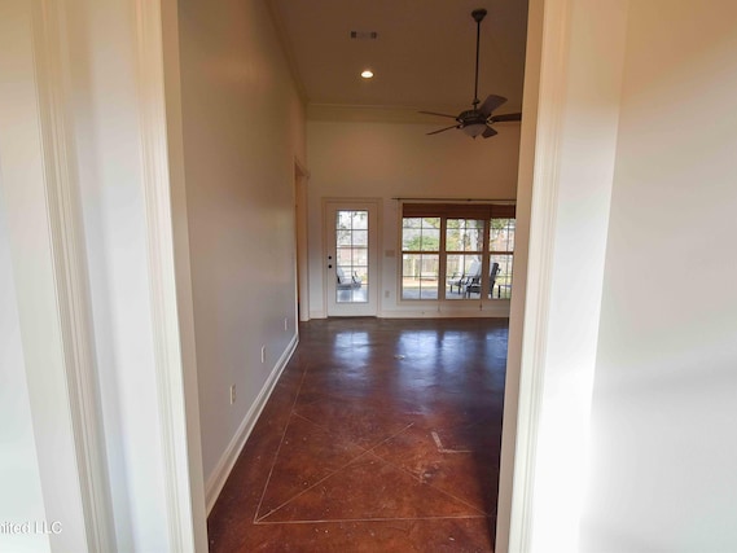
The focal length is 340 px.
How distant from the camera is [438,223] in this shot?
224 inches

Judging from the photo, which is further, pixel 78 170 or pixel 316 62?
pixel 316 62

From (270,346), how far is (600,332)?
2.46 metres

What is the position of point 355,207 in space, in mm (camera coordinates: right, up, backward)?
(-220, 1122, -5497)

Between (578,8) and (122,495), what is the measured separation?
6.81ft

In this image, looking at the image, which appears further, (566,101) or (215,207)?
(215,207)

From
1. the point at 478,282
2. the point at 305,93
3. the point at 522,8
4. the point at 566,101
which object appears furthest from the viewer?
the point at 478,282

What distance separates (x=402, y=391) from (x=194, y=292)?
6.66ft

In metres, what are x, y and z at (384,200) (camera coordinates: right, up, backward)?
(0.25, 1.25, -5.51)

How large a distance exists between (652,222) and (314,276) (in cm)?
492

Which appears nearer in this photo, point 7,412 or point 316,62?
point 7,412

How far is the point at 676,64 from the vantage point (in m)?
0.84

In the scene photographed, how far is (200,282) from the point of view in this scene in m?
1.55

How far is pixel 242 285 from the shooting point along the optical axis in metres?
2.18

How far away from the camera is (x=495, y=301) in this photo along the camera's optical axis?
5965 mm

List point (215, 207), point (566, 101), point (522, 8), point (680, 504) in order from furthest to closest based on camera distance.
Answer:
point (522, 8) > point (215, 207) > point (566, 101) > point (680, 504)

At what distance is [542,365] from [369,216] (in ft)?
15.2

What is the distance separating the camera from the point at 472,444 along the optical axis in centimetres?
218

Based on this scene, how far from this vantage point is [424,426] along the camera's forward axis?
2.39 metres

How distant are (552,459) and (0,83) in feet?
6.51

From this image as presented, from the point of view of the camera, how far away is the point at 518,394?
3.89 feet

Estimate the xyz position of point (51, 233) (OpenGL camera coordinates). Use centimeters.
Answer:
(-88, 12, -92)

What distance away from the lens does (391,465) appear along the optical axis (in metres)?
1.96
